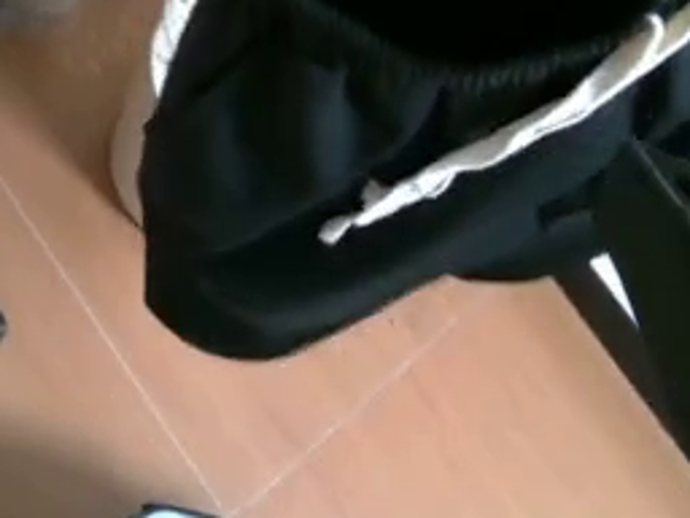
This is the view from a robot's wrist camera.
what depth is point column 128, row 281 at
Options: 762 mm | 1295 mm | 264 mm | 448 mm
1295 mm
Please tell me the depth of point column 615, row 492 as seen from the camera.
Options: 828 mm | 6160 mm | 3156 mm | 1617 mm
1617 mm
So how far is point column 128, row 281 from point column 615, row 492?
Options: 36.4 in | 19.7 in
36.4 in
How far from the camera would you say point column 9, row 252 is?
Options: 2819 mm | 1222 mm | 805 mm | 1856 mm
1222 mm
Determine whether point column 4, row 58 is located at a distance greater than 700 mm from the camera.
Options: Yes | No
Yes
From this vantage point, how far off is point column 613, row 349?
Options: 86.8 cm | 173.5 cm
173.5 cm
